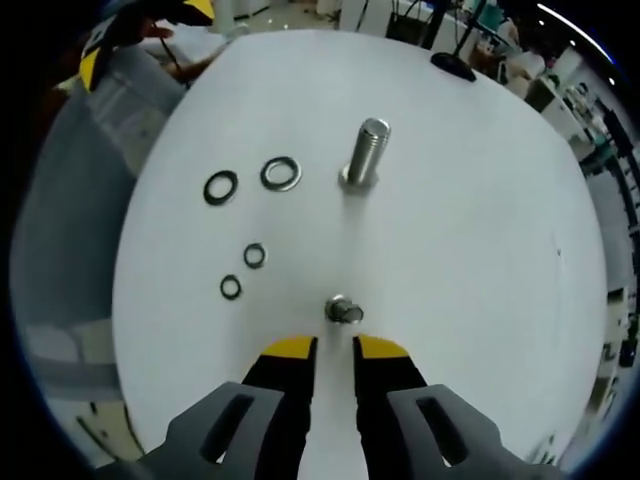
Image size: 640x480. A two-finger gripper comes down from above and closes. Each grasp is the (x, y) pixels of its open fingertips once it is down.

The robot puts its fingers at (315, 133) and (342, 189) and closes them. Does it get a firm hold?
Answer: No

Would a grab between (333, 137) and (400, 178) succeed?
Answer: Yes

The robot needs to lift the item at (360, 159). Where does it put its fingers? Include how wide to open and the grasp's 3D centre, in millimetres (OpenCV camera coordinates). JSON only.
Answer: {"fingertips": [[333, 142], [399, 171]], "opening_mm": 51, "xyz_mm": [28, -62, 139]}

